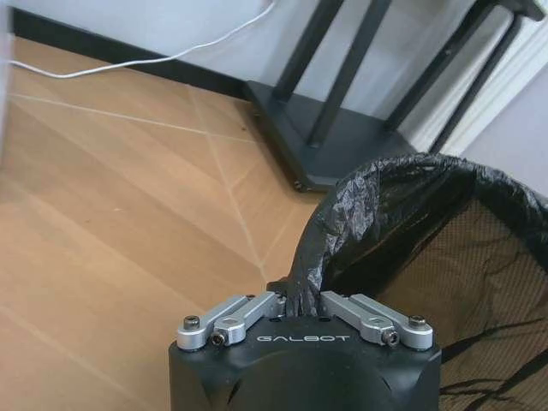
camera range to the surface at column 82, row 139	631 millimetres
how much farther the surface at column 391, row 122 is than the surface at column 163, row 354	829 millimetres
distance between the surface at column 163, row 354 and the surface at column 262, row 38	832 millimetres
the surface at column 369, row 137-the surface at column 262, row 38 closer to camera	The surface at column 262, row 38
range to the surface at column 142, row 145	700 millimetres
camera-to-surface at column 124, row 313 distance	440 millimetres
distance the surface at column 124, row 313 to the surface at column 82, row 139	370 millimetres
